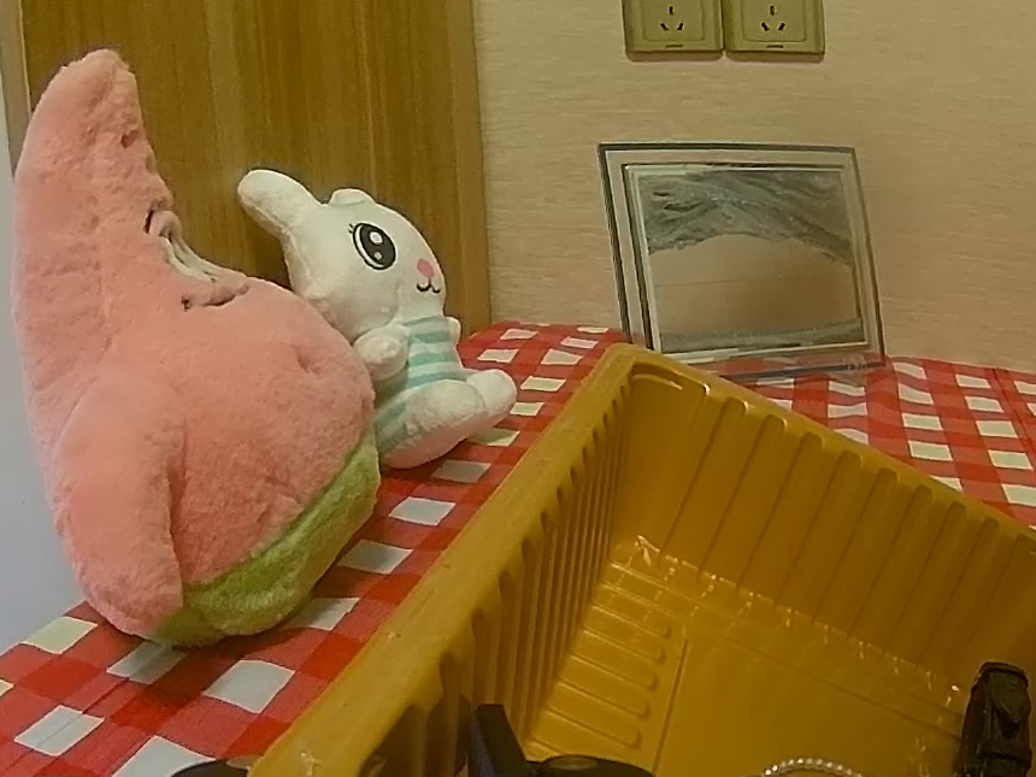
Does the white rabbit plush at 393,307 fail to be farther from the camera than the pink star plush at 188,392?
No.
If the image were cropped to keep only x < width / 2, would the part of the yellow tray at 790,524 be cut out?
Yes.
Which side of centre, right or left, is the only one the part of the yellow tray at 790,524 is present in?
Right.
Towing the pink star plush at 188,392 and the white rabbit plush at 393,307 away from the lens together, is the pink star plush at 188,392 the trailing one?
Yes.
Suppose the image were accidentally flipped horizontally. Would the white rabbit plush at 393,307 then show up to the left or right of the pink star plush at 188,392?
Left.
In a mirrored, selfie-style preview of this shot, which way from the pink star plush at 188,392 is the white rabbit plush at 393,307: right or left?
Left.
